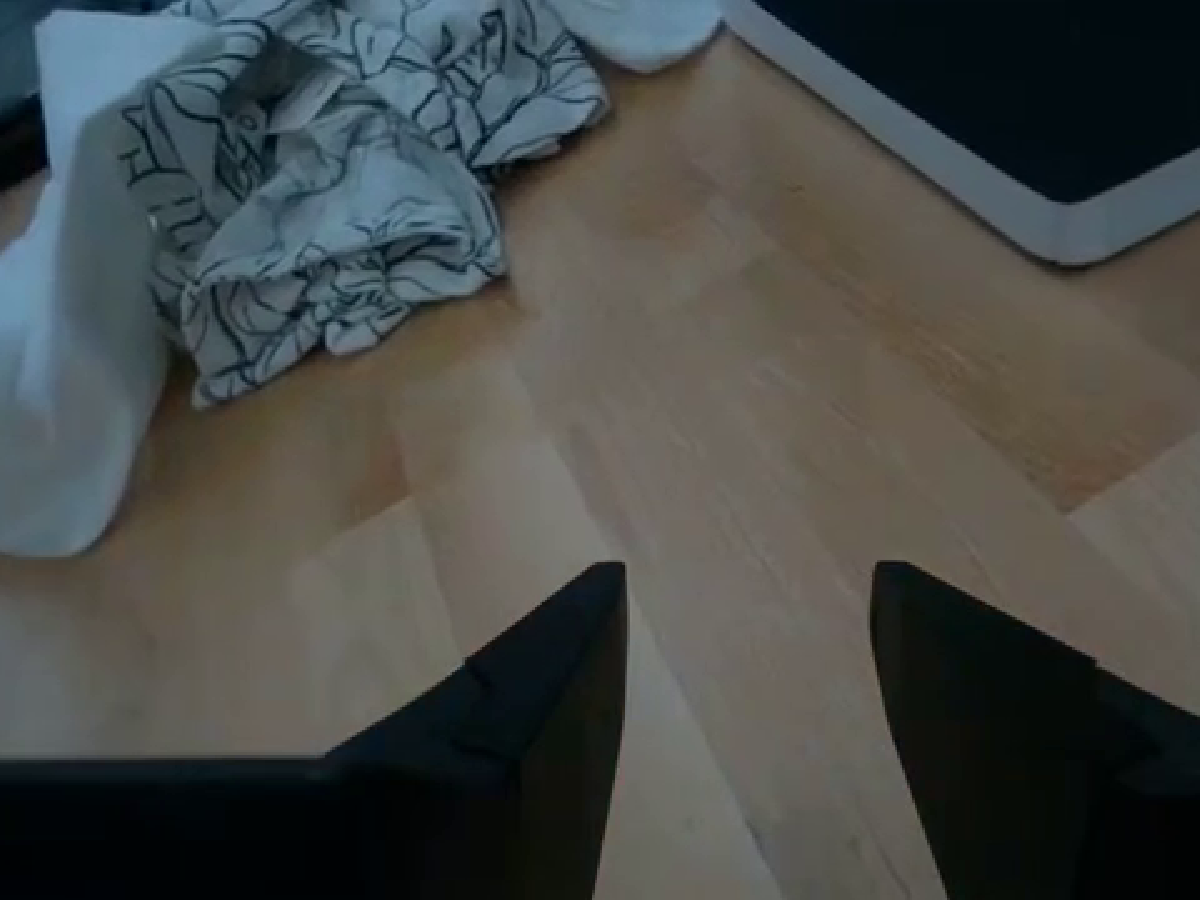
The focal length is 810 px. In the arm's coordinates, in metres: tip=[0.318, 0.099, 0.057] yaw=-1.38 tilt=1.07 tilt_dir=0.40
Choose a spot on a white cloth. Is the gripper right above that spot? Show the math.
White cloth: pixel (11, 383)
Going straight down, the gripper lands at: (844, 747)
Offset right in the image ≈ -0.233 m
Offset up in the image ≈ 0.118 m
Image right, in the arm's axes = (cos(yaw), sin(yaw)) = (cos(-1.38), sin(-1.38)) = (0.190, -0.982)
Image up, in the arm's axes = (-sin(yaw), cos(yaw)) = (0.982, 0.190)
Move = offset right × image right + offset up × image up = -0.233 × (0.190, -0.982) + 0.118 × (0.982, 0.190) = (0.072, 0.251) m
New position = tip + move = (0.318, 0.099) + (0.072, 0.251) = (0.390, 0.350) m
Length of the move = √(0.072² + 0.251²) = 0.261 m
Lined up (within 0.02 m)? 0.261 ≥ 0.02, so no
